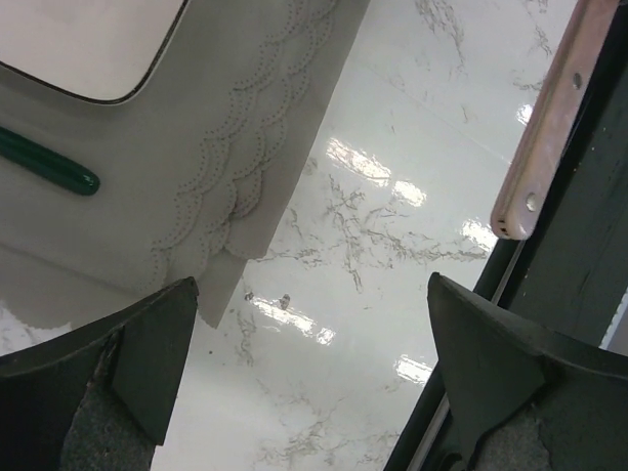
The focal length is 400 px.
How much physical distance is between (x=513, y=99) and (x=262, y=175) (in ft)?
0.683

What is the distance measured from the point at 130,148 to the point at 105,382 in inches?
6.80

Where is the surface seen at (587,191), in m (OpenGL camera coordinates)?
(0.234, 0.037, -0.340)

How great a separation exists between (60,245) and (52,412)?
7.11 inches

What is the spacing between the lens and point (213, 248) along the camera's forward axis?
242 mm

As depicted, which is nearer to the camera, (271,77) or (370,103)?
(271,77)

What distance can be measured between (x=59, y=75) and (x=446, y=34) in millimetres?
245

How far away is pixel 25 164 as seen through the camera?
0.208 m

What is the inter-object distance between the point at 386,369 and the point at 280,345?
8.8 centimetres

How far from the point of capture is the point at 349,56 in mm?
266

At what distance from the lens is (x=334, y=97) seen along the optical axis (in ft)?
0.875

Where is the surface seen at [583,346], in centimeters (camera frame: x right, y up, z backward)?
(5.7, -2.3, -8.4)

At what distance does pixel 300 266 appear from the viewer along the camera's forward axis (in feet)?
0.902

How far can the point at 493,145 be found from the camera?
0.309 metres

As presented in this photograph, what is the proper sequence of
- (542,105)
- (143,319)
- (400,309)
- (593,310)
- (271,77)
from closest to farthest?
1. (143,319)
2. (542,105)
3. (271,77)
4. (400,309)
5. (593,310)

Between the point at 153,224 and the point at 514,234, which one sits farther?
the point at 153,224

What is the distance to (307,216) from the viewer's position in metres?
0.272

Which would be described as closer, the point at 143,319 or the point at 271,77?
the point at 143,319

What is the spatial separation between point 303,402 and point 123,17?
265 mm

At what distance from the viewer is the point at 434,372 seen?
1.055 ft

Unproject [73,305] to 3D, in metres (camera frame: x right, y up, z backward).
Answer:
(-0.136, -0.040, -0.225)

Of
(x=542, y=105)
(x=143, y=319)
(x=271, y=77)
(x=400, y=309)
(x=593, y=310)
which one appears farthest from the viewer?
(x=593, y=310)

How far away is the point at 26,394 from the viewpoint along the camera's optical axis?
0.063 metres
